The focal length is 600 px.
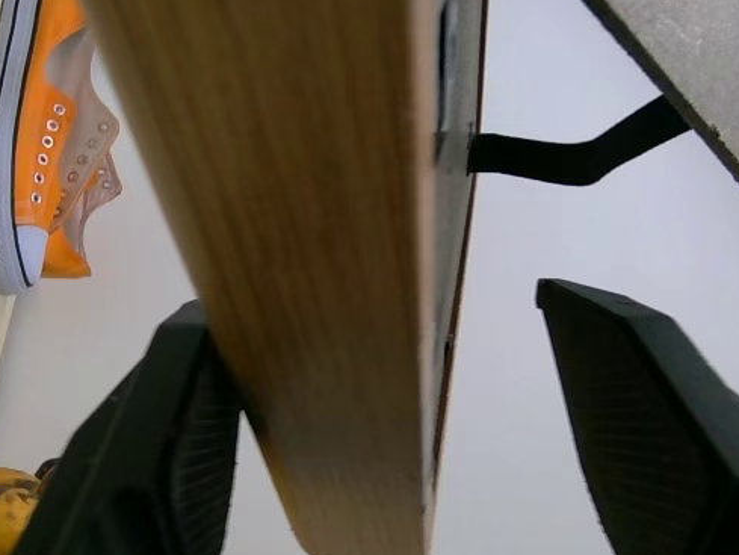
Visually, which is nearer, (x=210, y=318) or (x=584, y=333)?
(x=210, y=318)

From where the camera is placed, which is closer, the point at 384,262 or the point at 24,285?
the point at 384,262

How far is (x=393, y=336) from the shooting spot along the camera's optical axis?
65 mm

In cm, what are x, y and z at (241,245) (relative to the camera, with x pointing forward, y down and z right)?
(6.0, -0.3, -1.3)

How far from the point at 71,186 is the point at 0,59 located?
4.37 inches

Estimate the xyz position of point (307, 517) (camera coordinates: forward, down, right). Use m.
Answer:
(0.101, 0.040, -0.010)

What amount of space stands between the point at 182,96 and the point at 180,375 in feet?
0.11

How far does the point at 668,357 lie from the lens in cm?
7.2

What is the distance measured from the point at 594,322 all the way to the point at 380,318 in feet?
0.13

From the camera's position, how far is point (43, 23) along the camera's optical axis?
44.3 cm

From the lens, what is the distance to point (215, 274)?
6.3cm

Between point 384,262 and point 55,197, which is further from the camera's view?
point 55,197

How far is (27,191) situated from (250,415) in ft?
1.41

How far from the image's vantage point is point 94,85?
0.50m

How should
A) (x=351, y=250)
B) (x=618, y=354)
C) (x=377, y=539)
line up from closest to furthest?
(x=351, y=250) → (x=618, y=354) → (x=377, y=539)

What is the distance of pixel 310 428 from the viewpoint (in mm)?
79

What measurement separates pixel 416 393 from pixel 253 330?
2.1cm

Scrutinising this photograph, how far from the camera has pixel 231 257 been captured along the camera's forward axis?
61 mm

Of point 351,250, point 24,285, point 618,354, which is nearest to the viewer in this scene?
point 351,250

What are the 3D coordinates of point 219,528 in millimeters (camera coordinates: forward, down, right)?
(81, 34, -20)

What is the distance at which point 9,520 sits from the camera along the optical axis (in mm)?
306

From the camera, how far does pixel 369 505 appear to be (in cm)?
9.4

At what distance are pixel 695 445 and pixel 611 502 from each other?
2.2cm
